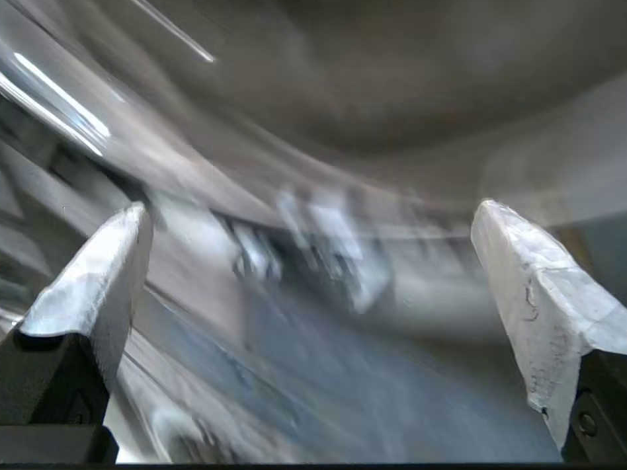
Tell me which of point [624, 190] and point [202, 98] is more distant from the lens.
Point [202, 98]
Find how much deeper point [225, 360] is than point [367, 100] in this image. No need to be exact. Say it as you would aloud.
One hundred eighty-three millimetres
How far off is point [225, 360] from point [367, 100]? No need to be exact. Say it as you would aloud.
Two hundred sixty-nine millimetres
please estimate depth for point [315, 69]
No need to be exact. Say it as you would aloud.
One hundred ninety-four millimetres
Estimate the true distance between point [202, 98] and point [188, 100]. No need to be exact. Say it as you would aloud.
Eleven millimetres
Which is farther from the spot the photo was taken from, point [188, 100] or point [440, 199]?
Point [188, 100]
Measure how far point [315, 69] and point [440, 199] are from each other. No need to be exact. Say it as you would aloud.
Eighty millimetres
